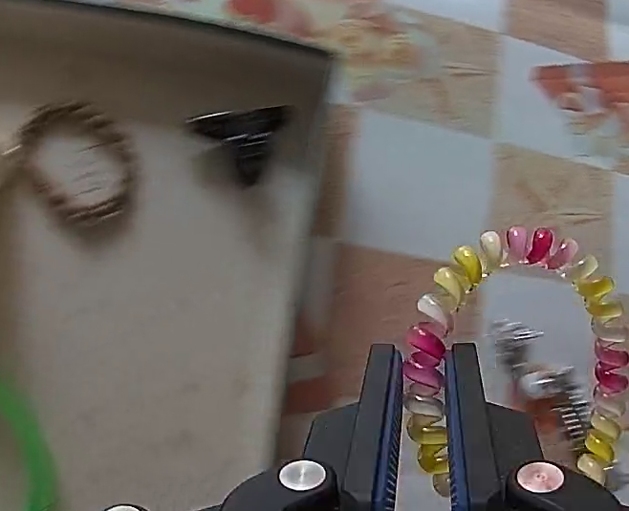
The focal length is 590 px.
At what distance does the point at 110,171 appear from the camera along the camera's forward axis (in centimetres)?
23.8

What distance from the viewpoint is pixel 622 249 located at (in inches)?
10.17

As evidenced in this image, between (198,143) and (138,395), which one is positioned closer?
(138,395)

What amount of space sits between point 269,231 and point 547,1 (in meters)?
0.203

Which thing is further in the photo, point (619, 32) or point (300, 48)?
point (619, 32)

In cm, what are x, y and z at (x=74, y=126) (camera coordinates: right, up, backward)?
(-10.7, 5.4, -24.0)

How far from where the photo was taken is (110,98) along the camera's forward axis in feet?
0.804

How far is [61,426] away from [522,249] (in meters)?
0.185

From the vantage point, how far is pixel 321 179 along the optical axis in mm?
253

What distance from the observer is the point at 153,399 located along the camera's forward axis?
0.725 ft

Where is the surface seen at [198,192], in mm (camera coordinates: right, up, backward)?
(-49, 25, -241)

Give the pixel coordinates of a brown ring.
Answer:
(74, 159)

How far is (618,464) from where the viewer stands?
23.3 cm

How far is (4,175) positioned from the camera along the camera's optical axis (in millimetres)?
223

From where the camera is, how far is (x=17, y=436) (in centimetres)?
21.0

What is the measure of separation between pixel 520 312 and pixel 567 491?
18.2 cm

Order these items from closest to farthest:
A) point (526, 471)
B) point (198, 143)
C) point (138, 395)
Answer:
point (526, 471) < point (138, 395) < point (198, 143)

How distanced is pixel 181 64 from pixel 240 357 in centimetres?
12.7

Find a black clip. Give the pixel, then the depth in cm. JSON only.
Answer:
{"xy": [238, 134], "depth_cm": 23.3}
